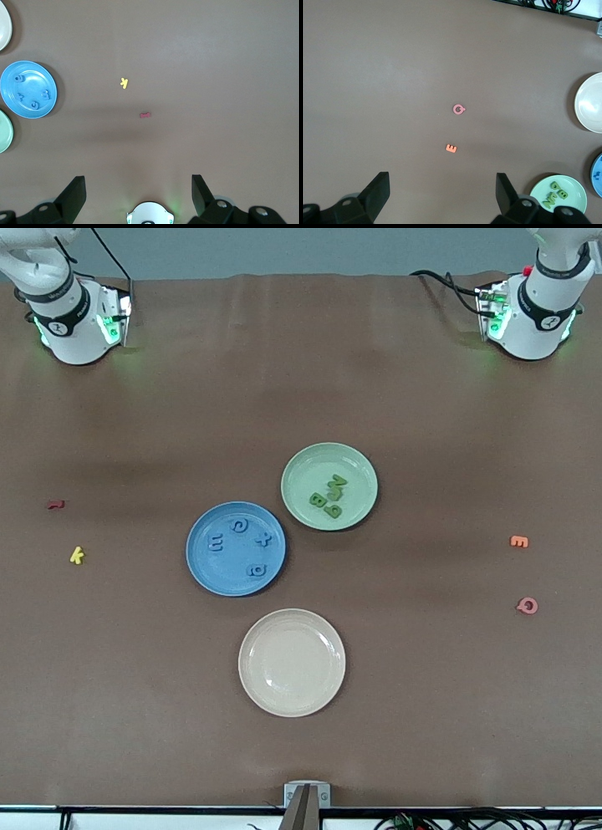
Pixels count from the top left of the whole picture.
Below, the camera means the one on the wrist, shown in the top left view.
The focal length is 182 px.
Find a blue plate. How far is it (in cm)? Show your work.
Position in the image: (29, 88)
Edge pixels: (28, 60), (28, 118)
Span in pixels = 118 − 60 = 58 px
True span ≈ 19.9 cm
Depth = focal length × true span ÷ span in pixels = 182 × 19.9 ÷ 58 = 62.4 cm
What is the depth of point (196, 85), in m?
0.612
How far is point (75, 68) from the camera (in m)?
0.616
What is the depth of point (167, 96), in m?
0.624
